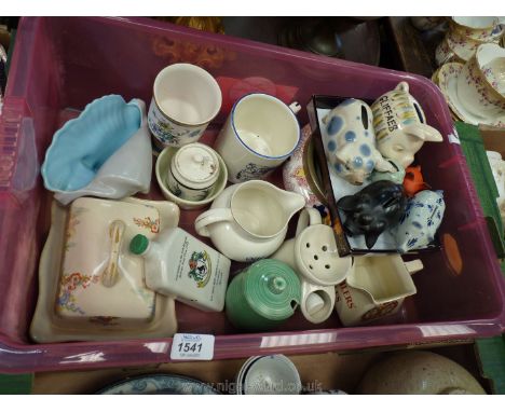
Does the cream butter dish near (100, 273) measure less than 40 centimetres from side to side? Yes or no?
Yes

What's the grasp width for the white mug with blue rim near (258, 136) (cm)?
Around 9.7 centimetres

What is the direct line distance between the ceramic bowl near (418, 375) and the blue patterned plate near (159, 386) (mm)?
Around 310 millimetres

